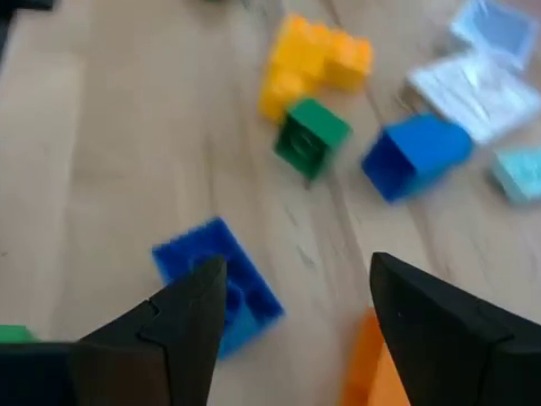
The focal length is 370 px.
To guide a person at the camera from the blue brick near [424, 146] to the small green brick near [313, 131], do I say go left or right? left
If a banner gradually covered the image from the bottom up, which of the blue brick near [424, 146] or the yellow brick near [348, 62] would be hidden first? the blue brick
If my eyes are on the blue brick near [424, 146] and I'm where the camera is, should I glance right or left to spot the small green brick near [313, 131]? left
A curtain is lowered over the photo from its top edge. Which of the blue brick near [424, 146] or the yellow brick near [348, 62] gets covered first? the yellow brick
